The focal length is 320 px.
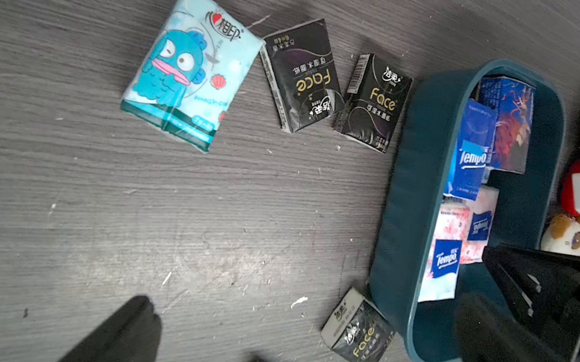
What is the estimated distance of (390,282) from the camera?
285 mm

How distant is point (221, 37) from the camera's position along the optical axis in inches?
6.89

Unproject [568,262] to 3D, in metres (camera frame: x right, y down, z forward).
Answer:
(0.216, 0.058, 0.254)

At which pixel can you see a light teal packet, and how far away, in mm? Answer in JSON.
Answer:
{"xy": [190, 70], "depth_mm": 173}

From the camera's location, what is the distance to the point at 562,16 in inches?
14.44

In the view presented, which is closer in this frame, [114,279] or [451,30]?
[114,279]

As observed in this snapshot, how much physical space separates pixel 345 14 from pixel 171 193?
0.178 metres

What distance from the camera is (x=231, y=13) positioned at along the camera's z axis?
0.661 feet

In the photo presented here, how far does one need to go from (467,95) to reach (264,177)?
0.520 ft

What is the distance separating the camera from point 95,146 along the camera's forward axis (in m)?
0.190

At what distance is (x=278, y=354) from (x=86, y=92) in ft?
0.782

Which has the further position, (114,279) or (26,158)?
(114,279)

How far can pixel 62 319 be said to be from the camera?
20.9cm

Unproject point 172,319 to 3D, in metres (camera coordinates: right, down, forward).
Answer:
(-0.081, 0.088, 0.241)

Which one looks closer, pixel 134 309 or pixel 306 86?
pixel 134 309

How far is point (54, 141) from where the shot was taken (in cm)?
18.0

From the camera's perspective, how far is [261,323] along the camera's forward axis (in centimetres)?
27.7

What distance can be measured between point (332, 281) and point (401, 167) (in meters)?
0.114
